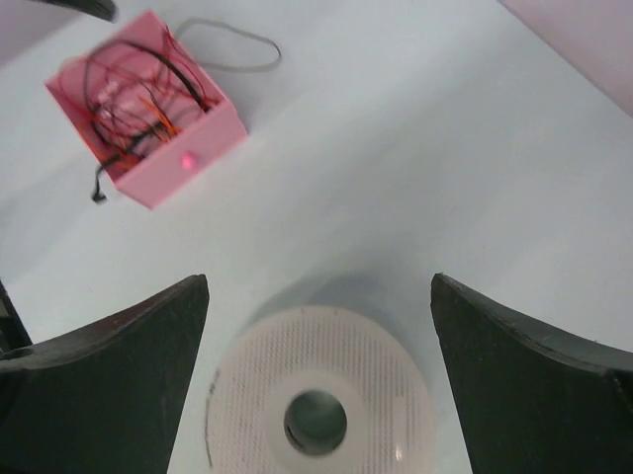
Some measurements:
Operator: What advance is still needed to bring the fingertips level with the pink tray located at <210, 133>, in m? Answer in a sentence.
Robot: Depth-wise, along the approach, the pink tray located at <210, 133> lies in front of the fingers by 0.272 m.
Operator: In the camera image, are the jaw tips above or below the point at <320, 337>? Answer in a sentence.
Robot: The jaw tips appear above the point at <320, 337> in the camera image.
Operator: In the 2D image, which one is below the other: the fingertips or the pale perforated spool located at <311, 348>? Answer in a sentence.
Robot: In the 2D image, the pale perforated spool located at <311, 348> is below the fingertips.
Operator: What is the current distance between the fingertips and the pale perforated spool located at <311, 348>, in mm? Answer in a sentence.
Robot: The straight-line distance between the gripper tips and the pale perforated spool located at <311, 348> is 211 mm.
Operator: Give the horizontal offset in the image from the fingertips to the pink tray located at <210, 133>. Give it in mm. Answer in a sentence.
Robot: With respect to the gripper tips, the lateral displacement of the pink tray located at <210, 133> is 120 mm left.
